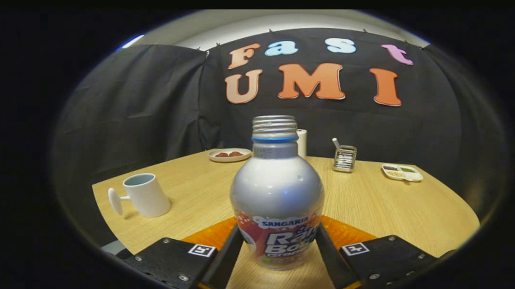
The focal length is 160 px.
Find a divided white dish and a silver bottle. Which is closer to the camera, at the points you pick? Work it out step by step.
Divided white dish: pixel (402, 172), depth ≈ 44.3 cm
Silver bottle: pixel (276, 194), depth ≈ 8.5 cm
Depths: 8.5 < 44.3
Answer: silver bottle
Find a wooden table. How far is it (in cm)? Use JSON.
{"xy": [385, 208], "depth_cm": 28.4}
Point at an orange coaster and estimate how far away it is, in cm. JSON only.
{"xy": [205, 236], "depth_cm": 9.8}
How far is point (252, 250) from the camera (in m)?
0.109
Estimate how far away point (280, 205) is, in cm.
8.5
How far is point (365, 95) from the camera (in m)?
0.640
